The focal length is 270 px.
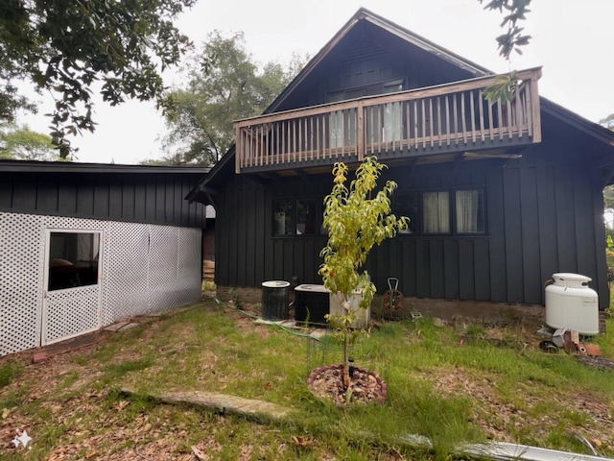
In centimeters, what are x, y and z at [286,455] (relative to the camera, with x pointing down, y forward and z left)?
(179, 216, 16)

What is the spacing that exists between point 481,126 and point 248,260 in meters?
6.02

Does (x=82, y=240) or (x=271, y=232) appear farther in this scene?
(x=271, y=232)

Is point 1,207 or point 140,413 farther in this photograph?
point 1,207

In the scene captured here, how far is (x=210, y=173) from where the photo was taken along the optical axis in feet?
23.6

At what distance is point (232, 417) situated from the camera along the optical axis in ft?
8.73

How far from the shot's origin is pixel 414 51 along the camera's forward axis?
645cm

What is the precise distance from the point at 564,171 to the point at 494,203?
126 cm

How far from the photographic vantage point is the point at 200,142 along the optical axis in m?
18.8

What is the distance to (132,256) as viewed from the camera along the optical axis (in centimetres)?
641

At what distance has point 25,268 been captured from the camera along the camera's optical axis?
174 inches

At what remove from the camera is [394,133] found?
5449mm

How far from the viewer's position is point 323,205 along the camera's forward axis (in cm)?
676

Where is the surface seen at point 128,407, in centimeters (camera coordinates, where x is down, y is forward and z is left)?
(188, 289, 190)

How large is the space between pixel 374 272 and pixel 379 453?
4315 mm

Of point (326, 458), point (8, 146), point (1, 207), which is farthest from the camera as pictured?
point (8, 146)

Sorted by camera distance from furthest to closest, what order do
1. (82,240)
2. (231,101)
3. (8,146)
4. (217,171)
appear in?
(8,146)
(231,101)
(217,171)
(82,240)

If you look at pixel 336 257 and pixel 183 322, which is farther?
pixel 183 322

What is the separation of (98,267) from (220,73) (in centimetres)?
1625

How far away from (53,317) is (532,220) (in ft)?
29.8

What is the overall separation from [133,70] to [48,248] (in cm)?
337

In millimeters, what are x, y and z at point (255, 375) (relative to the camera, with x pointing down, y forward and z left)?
(1829, 3443, 650)

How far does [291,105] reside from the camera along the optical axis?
7.77m
